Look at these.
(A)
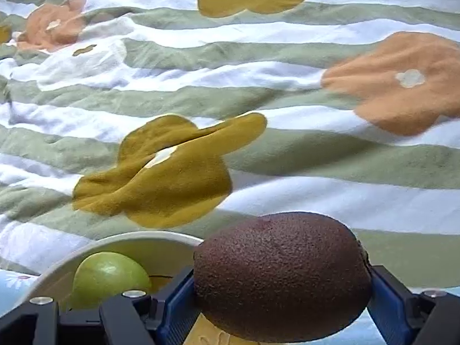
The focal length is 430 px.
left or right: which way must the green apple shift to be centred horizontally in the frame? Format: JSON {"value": "right"}
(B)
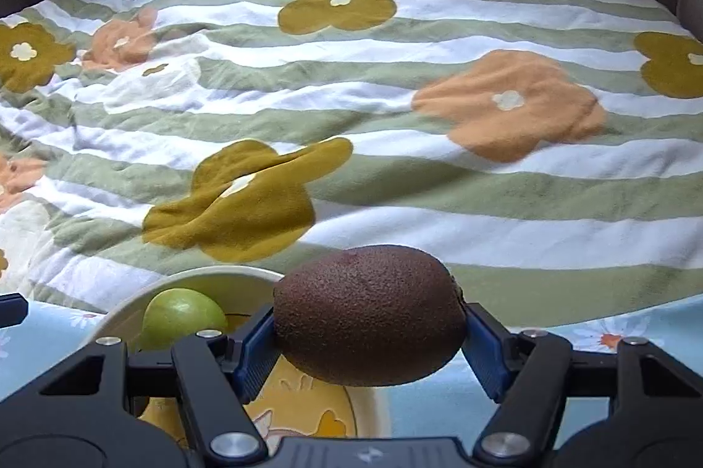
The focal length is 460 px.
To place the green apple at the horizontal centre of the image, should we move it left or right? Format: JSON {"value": "right"}
